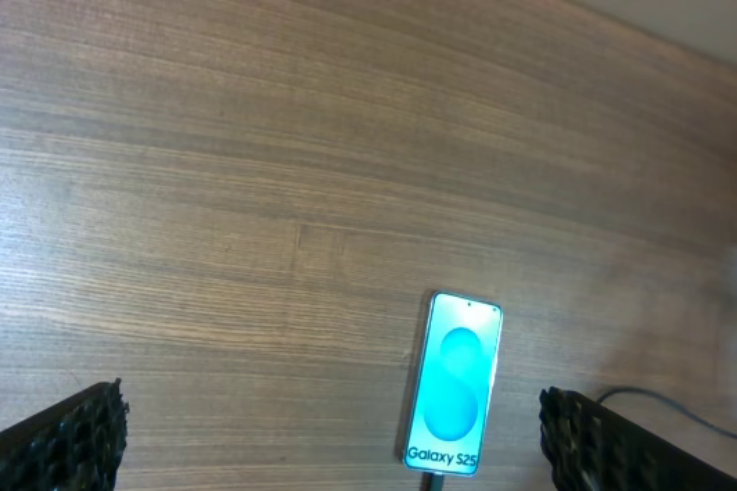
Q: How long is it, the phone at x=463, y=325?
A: The physical length of the phone at x=463, y=325 comes to roughly 14.7 cm.
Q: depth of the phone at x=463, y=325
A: In this image, the depth of the phone at x=463, y=325 is roughly 38.9 cm.
